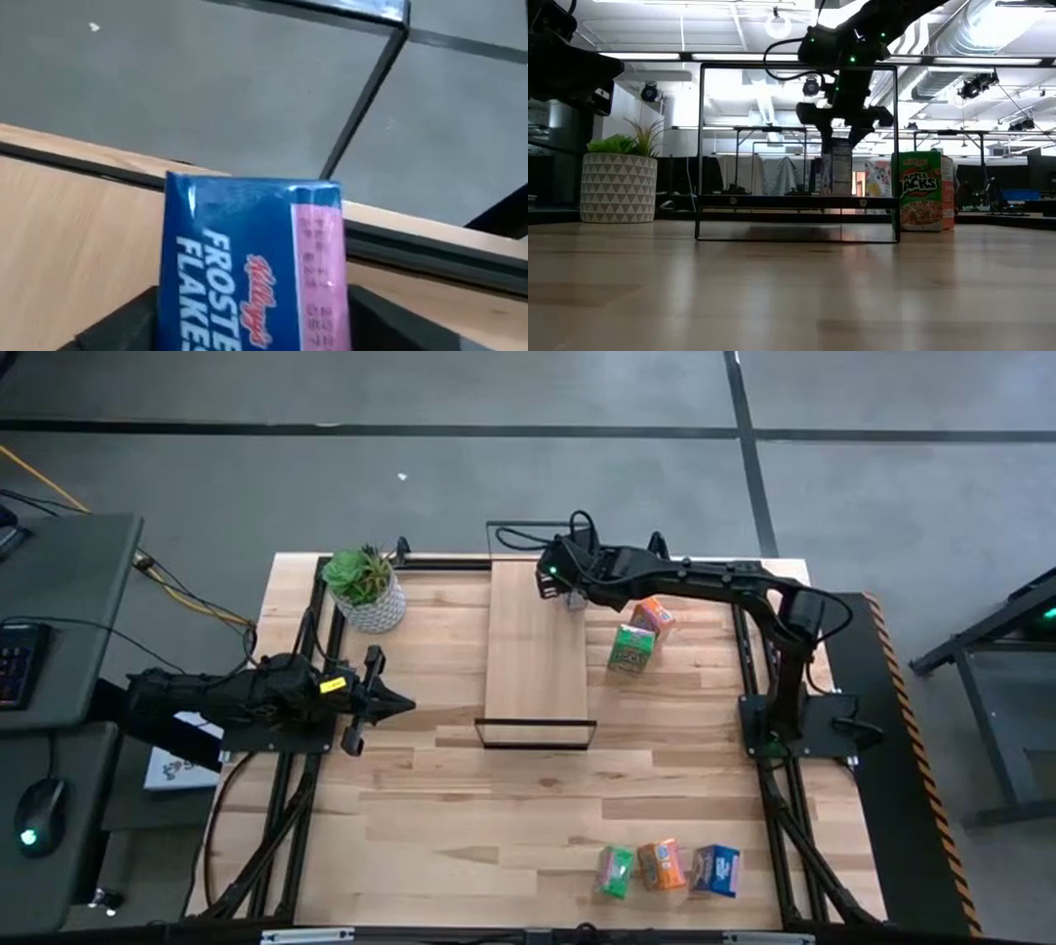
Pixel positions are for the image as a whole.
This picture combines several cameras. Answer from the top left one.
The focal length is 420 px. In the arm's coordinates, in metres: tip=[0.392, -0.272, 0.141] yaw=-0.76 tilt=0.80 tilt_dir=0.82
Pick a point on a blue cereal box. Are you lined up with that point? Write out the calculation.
Blue cereal box: pixel (258, 334)
Where the gripper would land, going straight down: (259, 302)
Offset right in the picture ≈ -0.002 m
Offset up in the picture ≈ -0.013 m
Picture right, in the arm's axes = (cos(yaw), sin(yaw)) = (cos(-0.76), sin(-0.76)) = (0.725, -0.689)
Picture up, in the arm's axes = (-sin(yaw), cos(yaw)) = (0.689, 0.725)
Move = offset right * picture right + offset up * picture up = -0.002 * (0.725, -0.689) + (-0.013) * (0.689, 0.725) = (-0.010, -0.008) m
New position = tip + move = (0.392, -0.272) + (-0.010, -0.008) = (0.382, -0.280) m
Length of the move = sqrt((-0.010)^2 + (-0.008)^2) = 0.013 m
Lined up (within 0.02 m)? 0.013 < 0.02, so yes
